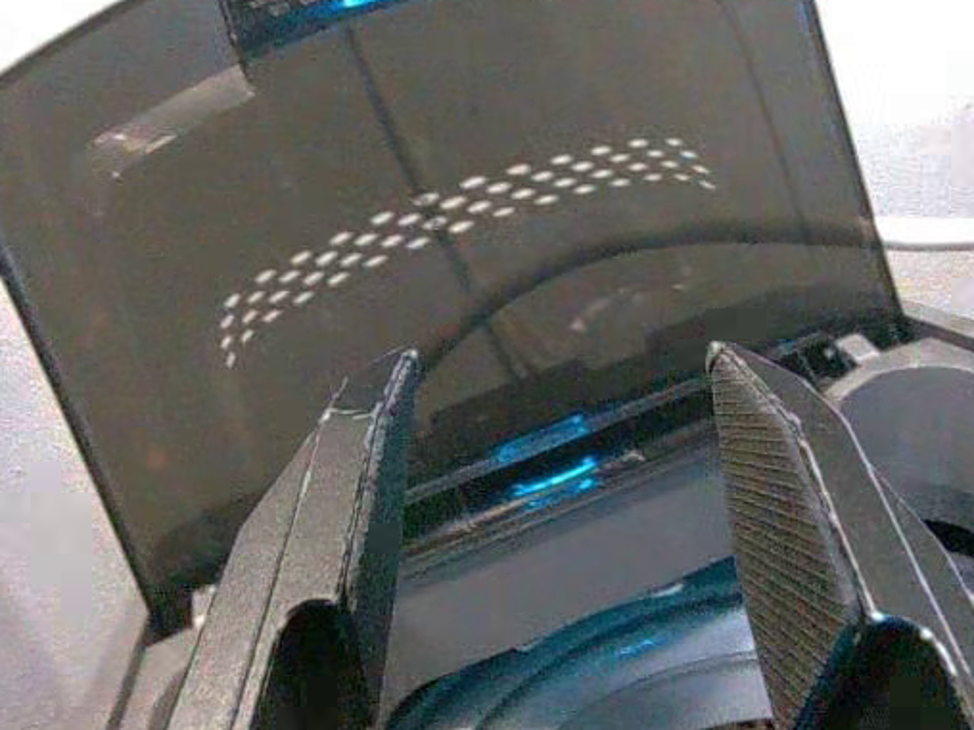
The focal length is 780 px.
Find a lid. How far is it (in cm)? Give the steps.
Pixel: (505, 123)
Edge pixels: (41, 350), (815, 25)
Span in pixels = sqrt((815 - 41)^2 + (350 - 25)^2) = 839 px
Real span ≈ 40.8 cm
Distance from the camera = focal length * real span / span in pixels = 780 * 40.8 / 839 = 37.9 cm
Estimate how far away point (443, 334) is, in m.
0.390
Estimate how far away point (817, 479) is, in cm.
7.7
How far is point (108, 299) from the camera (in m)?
0.360
